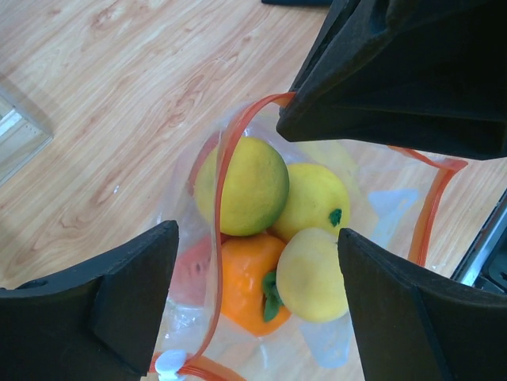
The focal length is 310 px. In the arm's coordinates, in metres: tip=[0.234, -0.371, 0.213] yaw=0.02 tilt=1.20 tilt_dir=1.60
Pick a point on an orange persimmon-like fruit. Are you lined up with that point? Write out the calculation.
Orange persimmon-like fruit: at (250, 258)
Going straight down, the gripper lands at: (261, 254)
Offset right in the image: about -0.008 m
Offset up in the image: about -0.003 m
Image right, in the arm's axes = (cos(yaw), sin(yaw)) = (cos(0.02), sin(0.02)) = (1.000, 0.020)
Image up, in the arm's axes = (-sin(yaw), cos(yaw)) = (-0.020, 1.000)
Move = offset right * image right + offset up * image up = -0.008 * (1.000, 0.020) + (-0.003) * (-0.020, 1.000) = (-0.008, -0.003) m
New position = tip + move = (0.234, -0.371) + (-0.008, -0.003) = (0.226, -0.374) m
Distance to move = sqrt((-0.008)^2 + (-0.003)^2) = 0.009 m
Lined up (within 0.02 m)? 0.009 < 0.02, so yes
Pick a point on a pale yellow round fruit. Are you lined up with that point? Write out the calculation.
Pale yellow round fruit: at (310, 287)
Going straight down, the gripper lands at: (261, 254)
Offset right in the image: about 0.033 m
Offset up in the image: about -0.023 m
Image right, in the arm's axes = (cos(yaw), sin(yaw)) = (cos(0.02), sin(0.02)) = (1.000, 0.020)
Image up, in the arm's axes = (-sin(yaw), cos(yaw)) = (-0.020, 1.000)
Move = offset right * image right + offset up * image up = 0.033 * (1.000, 0.020) + (-0.023) * (-0.020, 1.000) = (0.033, -0.022) m
New position = tip + move = (0.234, -0.371) + (0.033, -0.022) = (0.267, -0.393) m
Distance to move = sqrt(0.033^2 + (-0.022)^2) = 0.040 m
Lined up (within 0.02 m)? 0.040 >= 0.02, so no
